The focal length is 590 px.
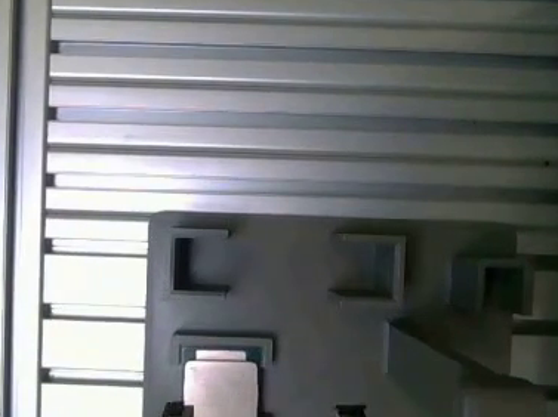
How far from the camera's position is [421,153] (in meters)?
0.361

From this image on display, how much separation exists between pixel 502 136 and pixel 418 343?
0.470 ft

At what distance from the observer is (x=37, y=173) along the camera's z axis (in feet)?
1.117

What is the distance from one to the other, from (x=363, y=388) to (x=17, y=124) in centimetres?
26.2

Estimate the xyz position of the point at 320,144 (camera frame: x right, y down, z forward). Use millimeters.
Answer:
(24, -38, 356)

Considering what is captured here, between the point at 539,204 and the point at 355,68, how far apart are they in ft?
0.448

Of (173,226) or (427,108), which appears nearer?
(173,226)

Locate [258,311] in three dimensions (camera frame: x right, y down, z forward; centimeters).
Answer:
(-1.2, 6.1, 34.3)

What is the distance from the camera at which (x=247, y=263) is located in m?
0.344

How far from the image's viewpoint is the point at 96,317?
1.124 feet

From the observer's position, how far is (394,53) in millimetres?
361

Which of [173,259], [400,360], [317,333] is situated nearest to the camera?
[173,259]

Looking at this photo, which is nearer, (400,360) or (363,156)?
(400,360)

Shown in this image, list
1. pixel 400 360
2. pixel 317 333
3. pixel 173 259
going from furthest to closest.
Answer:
pixel 317 333 > pixel 400 360 > pixel 173 259

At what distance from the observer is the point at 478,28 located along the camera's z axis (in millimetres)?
366

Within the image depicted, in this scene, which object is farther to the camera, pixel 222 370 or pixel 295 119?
pixel 295 119

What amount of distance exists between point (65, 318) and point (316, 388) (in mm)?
156

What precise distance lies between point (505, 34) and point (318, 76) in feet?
0.370

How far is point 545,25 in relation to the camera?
369mm

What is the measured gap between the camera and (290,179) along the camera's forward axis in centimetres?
35.4

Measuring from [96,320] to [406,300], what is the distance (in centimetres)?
18.5

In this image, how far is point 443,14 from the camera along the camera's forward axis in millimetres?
364

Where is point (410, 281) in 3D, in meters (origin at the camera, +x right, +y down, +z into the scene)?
(0.077, 0.044, 0.353)
